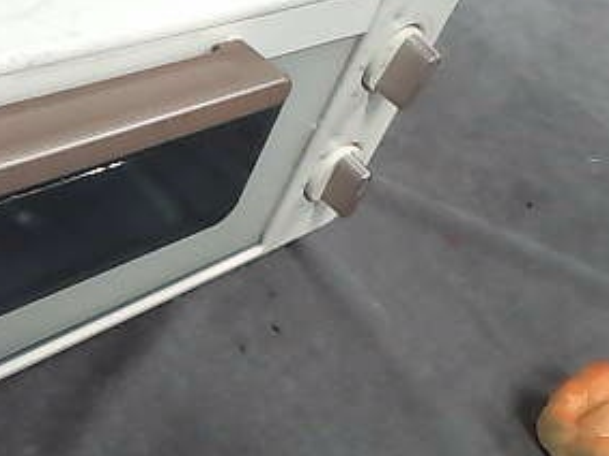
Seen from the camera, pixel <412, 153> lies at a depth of 26.7 in.
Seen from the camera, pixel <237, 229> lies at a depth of 19.0 in.
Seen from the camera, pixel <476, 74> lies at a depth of 31.1 in.
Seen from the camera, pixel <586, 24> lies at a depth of 36.7 in.
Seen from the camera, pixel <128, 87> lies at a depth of 11.8 in.
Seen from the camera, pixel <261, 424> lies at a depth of 18.6 in.
